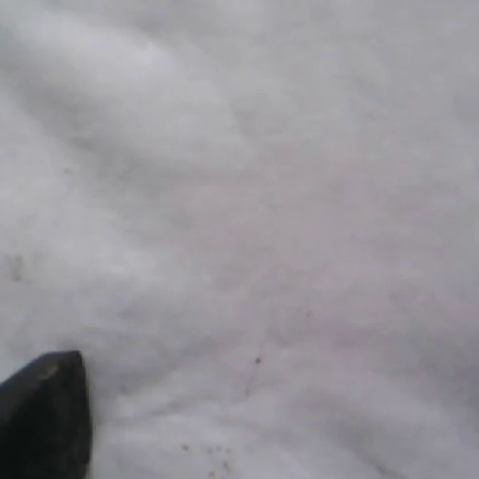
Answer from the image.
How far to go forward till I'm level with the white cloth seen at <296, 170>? Still 9 millimetres.
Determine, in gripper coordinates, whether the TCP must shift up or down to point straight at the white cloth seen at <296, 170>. You'd move up.
